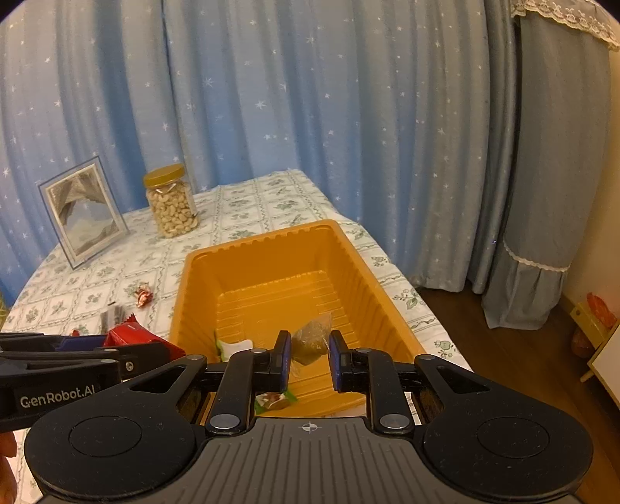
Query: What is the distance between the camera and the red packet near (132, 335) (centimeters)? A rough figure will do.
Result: Looks like 16 cm.
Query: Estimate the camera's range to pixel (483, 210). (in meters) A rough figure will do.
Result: It's about 1.11 m away.
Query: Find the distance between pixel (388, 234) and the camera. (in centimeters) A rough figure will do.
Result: 105 cm from the camera.
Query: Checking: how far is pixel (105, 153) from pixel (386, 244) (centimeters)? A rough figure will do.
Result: Close to 104 cm.
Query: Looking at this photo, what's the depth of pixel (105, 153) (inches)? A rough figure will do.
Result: Estimated at 27 in.
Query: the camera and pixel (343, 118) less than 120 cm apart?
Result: yes
